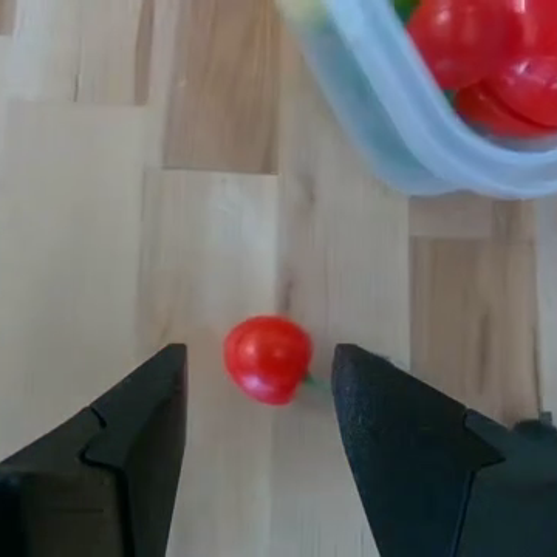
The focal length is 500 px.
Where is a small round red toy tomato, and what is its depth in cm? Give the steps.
Location: (266, 359)
Edges: (267, 316), (267, 404)
Size in pixels = 404 − 316 = 88 px
Real size ≈ 2.4 cm
Depth = focal length × real size ÷ size in pixels = 500 × 2.4 ÷ 88 = 13.6 cm
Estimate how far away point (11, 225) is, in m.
0.16
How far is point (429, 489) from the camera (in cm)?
6.8
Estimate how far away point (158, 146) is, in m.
0.17
